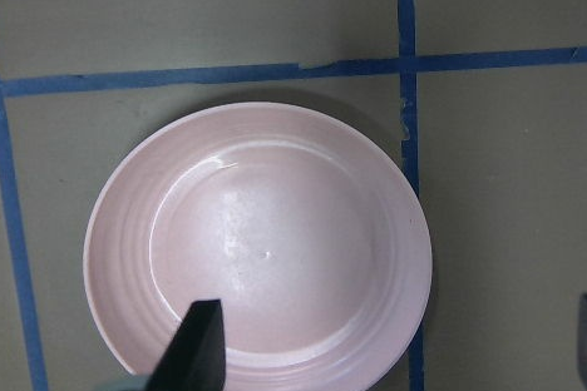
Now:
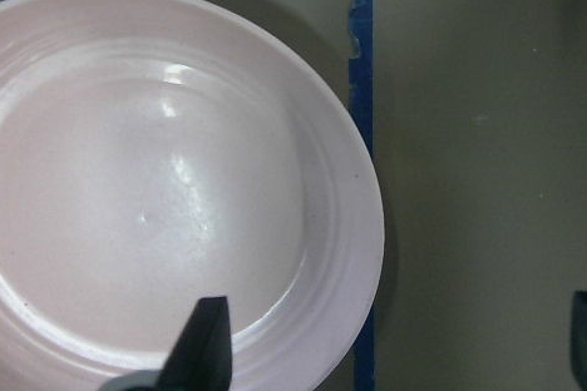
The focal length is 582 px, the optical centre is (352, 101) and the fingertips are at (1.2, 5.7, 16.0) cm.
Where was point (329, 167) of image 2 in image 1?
[390, 215]
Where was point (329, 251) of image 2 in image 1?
[391, 275]
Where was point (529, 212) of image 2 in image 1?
[529, 243]
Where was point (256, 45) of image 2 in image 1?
[341, 134]
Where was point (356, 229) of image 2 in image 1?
[411, 259]
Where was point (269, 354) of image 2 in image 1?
[349, 352]
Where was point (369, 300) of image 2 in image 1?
[421, 310]
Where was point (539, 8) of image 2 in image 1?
[528, 103]
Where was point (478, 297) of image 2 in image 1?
[496, 308]
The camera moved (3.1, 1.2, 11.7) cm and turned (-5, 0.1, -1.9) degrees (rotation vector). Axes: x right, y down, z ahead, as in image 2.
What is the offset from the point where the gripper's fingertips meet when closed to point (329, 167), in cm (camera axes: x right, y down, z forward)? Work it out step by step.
In image 1: (390, 215)
Lens distortion: small
Without the rotation = (390, 215) rotated by (5, -0.1, 1.9) degrees = (386, 164)
Shift in x = 386 - 329 = 57 px
Pixels from centre = 386 - 352 = 34 px
Depth = (focal length * move right - pixels from centre * move ahead) / shift = (582 * 3.1 - 34 * 11.7) / 57 = (1804.2 - 397.8) / 57 = 1406.4 / 57 = 24.7 cm
Right of the camera = (x - centre x) * depth / focal length = (329 - 352) * 24.7 / 582 = -1.0 cm
Down from the camera = (y - centre y) * depth / focal length = (167 - 101) * 24.7 / 582 = 2.8 cm
Offset = (right, down, depth) - fingertips = (-1.0, 2.8, 24.7) - (1.2, 5.7, 16.0) = (-2.2, -2.9, 8.7) cm
Between the fingers? no
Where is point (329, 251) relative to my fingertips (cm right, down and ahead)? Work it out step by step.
In image 1: (391, 275)
Lens distortion: small
Without the rotation = (391, 275) rotated by (5, -0.1, 1.9) degrees = (384, 222)
Shift in x = 384 - 329 = 55 px
Pixels from centre = 384 - 352 = 32 px
Depth = (focal length * move right - pixels from centre * move ahead) / shift = (582 * 3.1 - 32 * 11.7) / 55 = (1804.2 - 374.4) / 55 = 1429.8 / 55 = 26.0 cm
Right of the camera = (x - centre x) * depth / focal length = (329 - 352) * 26.0 / 582 = -1.0 cm
Down from the camera = (y - centre y) * depth / focal length = (251 - 101) * 26.0 / 582 = 6.7 cm
Offset = (right, down, depth) - fingertips = (-1.0, 6.7, 26.0) - (1.2, 5.7, 16.0) = (-2.2, 1.0, 10.0) cm
Between the fingers? no
